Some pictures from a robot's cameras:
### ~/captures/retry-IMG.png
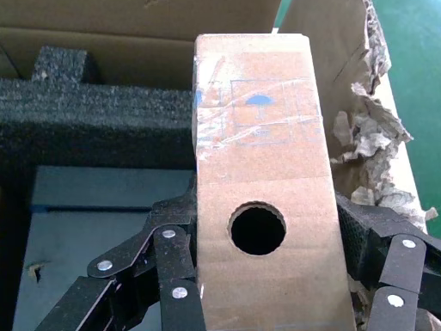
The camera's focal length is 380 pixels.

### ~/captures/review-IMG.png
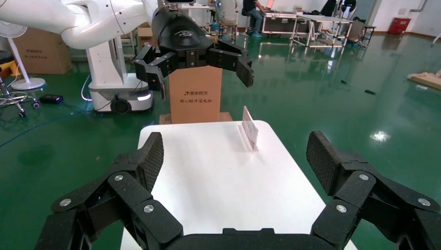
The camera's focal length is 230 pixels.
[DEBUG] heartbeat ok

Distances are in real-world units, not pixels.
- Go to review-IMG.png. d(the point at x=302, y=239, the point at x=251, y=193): 607 millimetres
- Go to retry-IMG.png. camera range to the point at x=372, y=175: 168 millimetres
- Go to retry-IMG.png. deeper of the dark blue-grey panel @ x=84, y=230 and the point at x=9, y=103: the dark blue-grey panel @ x=84, y=230
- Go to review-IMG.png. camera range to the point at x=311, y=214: 589 millimetres
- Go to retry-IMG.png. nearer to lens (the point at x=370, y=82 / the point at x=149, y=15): the point at x=370, y=82
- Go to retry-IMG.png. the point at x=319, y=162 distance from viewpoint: 134 millimetres
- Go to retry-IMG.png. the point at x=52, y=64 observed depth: 332 millimetres
